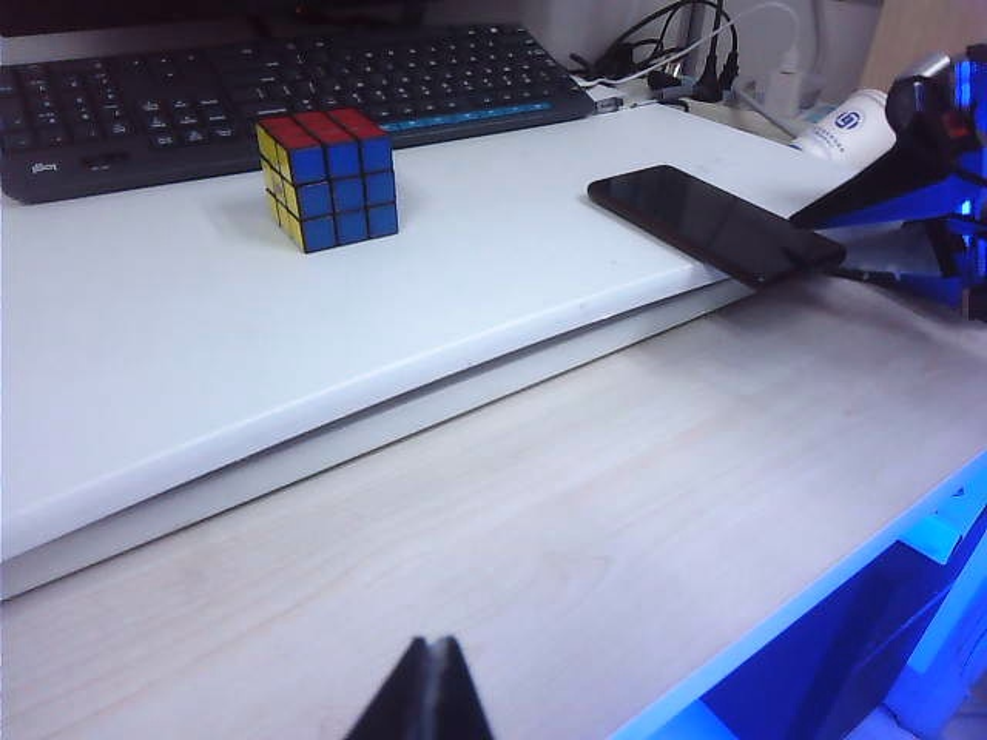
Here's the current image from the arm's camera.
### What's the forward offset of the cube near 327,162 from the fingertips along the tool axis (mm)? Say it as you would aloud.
Two hundred ninety millimetres.

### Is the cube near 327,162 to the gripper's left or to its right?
Left.

